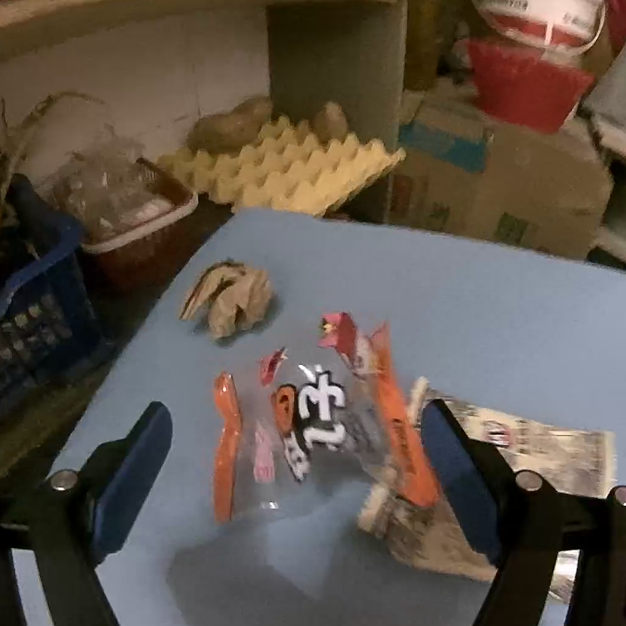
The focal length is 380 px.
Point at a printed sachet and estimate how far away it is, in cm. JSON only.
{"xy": [557, 455], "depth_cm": 13.4}
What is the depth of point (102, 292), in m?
0.343
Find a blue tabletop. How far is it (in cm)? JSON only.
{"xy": [539, 327], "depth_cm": 21.4}
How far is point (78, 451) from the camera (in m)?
0.170
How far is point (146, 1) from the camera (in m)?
0.226
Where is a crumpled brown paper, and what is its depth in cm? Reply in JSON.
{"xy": [235, 300], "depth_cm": 20.9}
